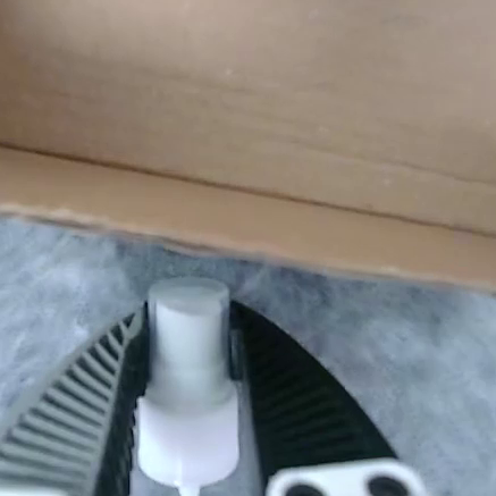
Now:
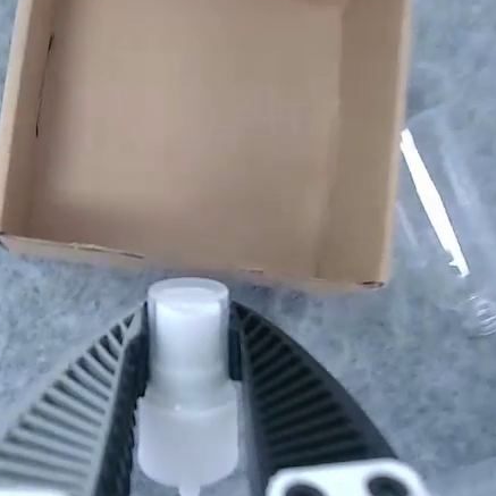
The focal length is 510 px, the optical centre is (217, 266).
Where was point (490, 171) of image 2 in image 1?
out of view
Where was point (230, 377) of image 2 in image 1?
moved
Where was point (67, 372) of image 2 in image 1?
on the gripper
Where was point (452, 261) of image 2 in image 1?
out of view
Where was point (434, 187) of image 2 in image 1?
out of view
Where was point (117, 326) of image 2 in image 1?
on the gripper
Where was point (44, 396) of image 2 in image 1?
on the gripper
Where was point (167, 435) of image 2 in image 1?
moved
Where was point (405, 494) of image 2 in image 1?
on the gripper
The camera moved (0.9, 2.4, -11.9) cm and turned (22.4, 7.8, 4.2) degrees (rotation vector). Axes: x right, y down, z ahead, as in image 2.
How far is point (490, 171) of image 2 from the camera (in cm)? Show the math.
Match in image 1: out of view, so can't triangulate
Depth by eye: about 27.8 cm
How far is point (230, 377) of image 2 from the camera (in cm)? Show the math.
Match in image 1: it moved, so can't triangulate
Depth by eye: about 12.7 cm
